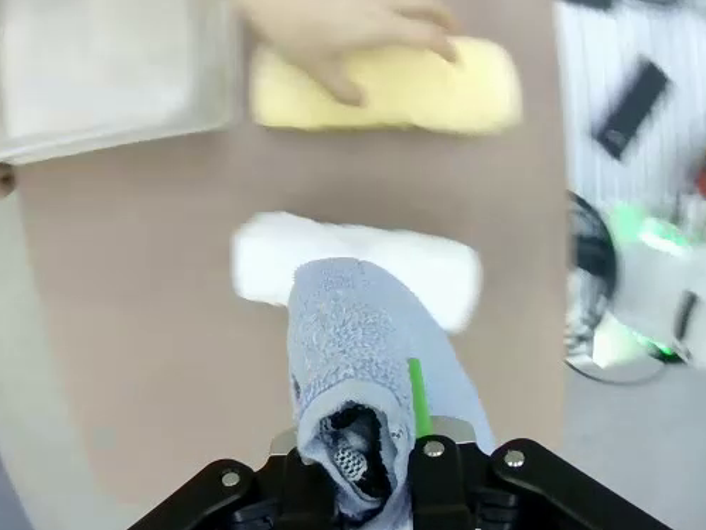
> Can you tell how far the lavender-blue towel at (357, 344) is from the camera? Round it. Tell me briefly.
Around 13 centimetres.
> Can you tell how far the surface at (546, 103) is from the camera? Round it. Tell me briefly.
Around 48 centimetres.
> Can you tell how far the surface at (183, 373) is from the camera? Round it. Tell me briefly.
Around 54 centimetres.
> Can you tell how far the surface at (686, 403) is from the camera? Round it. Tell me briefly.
Around 118 centimetres.
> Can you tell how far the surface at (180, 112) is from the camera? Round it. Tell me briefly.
Around 47 centimetres.
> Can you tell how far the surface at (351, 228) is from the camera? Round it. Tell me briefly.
Around 47 centimetres.
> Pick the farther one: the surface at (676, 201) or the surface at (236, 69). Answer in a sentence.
That would be the surface at (676, 201).
